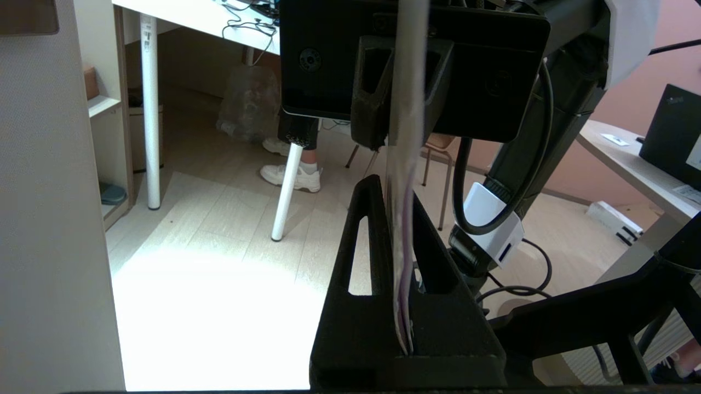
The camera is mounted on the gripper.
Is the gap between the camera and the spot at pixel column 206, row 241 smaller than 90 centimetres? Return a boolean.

false

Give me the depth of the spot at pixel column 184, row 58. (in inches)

82.0 inches

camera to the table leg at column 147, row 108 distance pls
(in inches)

43.4 inches

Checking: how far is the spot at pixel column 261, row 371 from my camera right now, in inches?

38.8 inches

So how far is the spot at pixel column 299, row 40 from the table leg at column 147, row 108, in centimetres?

115.8 centimetres

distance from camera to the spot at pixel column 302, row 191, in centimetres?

169.0 centimetres

